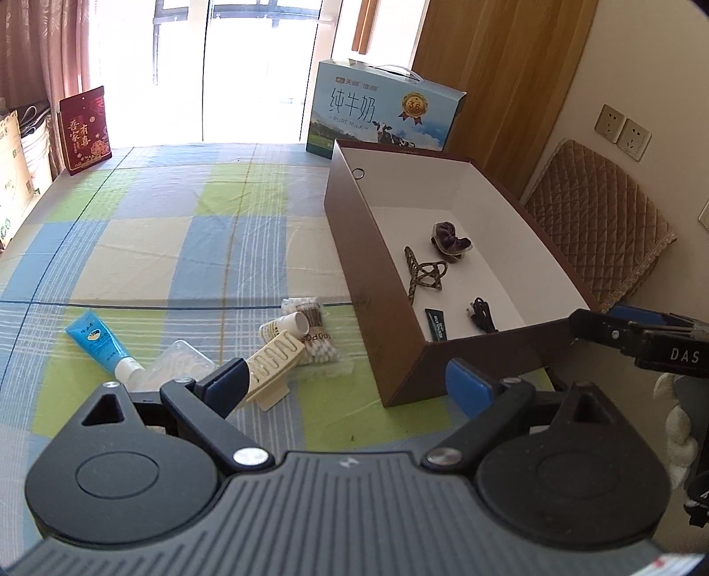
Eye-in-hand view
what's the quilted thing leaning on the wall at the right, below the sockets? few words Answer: a brown quilted pad or cover
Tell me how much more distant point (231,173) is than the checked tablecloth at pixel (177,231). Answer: 5.1 inches
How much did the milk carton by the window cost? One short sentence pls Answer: I can't tell the price from the photo.
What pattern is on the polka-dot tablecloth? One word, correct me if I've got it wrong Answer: Checked
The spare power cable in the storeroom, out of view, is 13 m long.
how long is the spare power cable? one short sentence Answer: The spare power cable is 13 m long.
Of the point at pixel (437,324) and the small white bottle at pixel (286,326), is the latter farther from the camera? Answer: no
